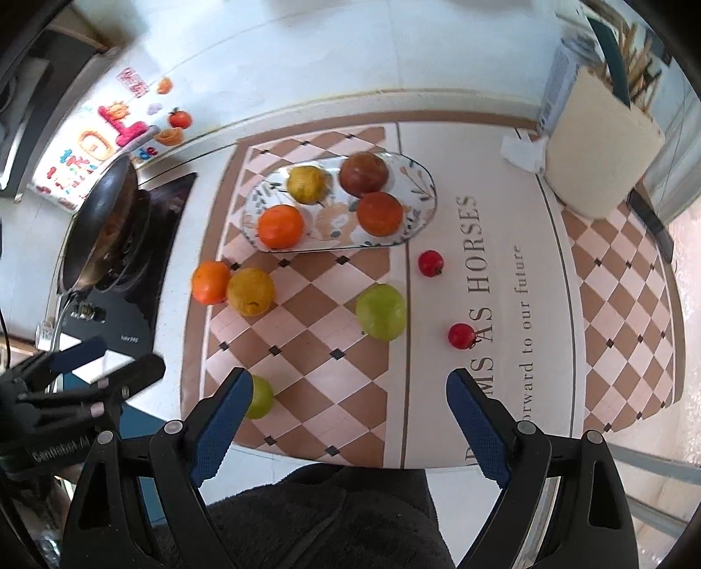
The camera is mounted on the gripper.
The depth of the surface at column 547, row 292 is 28.3cm.
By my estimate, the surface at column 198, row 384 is 34.8cm from the camera.
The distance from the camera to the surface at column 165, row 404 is 35.2cm.
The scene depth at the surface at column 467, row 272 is 31.4cm.
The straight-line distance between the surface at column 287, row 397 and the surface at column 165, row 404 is 23.9cm.
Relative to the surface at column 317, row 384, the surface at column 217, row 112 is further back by 8.9cm.
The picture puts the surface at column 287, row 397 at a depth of 31.8cm.
